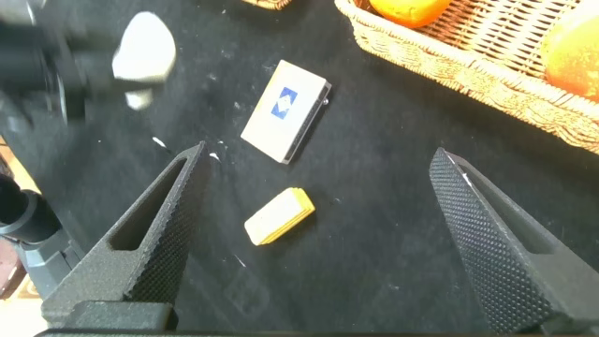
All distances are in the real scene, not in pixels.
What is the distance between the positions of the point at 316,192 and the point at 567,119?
20.6 cm

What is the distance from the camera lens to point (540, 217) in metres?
0.234

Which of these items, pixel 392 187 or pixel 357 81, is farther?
pixel 357 81

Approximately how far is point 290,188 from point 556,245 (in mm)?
240

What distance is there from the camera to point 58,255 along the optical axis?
549mm

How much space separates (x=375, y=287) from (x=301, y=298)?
77 millimetres

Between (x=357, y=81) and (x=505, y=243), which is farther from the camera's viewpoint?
(x=357, y=81)

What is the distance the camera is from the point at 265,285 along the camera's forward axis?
331 mm

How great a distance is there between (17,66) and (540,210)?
1.405 ft

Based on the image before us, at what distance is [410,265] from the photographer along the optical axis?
0.270m

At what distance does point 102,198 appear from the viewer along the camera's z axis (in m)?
0.468

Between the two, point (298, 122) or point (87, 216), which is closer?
point (298, 122)

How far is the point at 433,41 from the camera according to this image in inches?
8.52

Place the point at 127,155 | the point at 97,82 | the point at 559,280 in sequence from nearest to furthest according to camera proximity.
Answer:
the point at 559,280 < the point at 127,155 < the point at 97,82

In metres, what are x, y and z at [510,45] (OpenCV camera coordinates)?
(0.180, -0.107, 0.254)

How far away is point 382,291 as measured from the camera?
0.277 m

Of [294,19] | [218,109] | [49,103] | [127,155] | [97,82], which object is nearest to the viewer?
[49,103]

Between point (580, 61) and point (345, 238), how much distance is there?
0.219 metres

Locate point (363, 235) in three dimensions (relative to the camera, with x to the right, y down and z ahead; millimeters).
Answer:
(64, 61, 292)

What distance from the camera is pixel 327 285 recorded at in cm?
30.0

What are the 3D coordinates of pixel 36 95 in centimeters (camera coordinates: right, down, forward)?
(-22.4, -6.6, 25.7)

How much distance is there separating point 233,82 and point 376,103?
183 millimetres

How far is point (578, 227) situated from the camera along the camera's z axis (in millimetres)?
223
